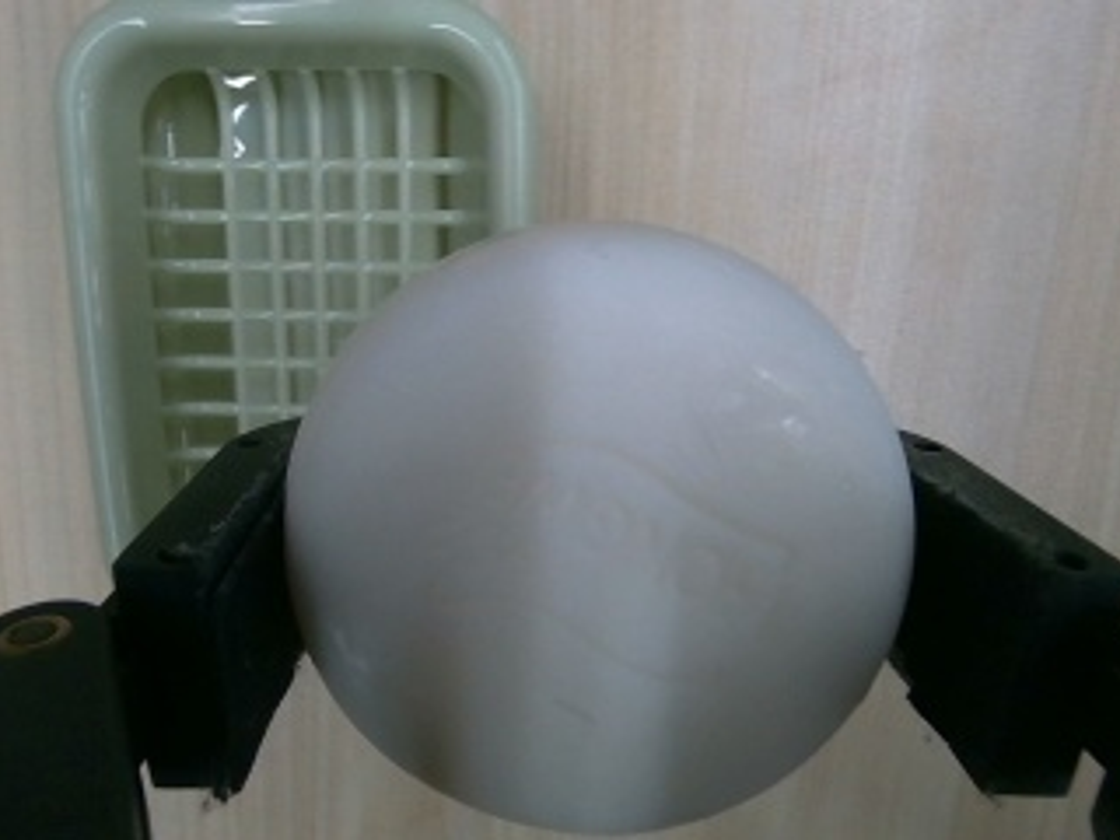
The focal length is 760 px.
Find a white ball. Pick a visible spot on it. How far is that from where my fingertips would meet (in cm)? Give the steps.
Where the fingertips would meet: at (576, 470), depth ≈ 11.4 cm
White ball: at (600, 519), depth ≈ 6.8 cm
Forward = object depth - fingertip depth = 6.8 - 11.4 = -4.6 cm
Right of the fingertips ≈ -0.2 cm
Down from the fingertips ≈ 0.1 cm
Total distance = √(forward² + right² + down²) = √((-4.6)² + (-0.2)² + 0.1²) = 4.6 cm
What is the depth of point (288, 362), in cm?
15.8
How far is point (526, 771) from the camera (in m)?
0.073
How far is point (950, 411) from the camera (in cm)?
16.9
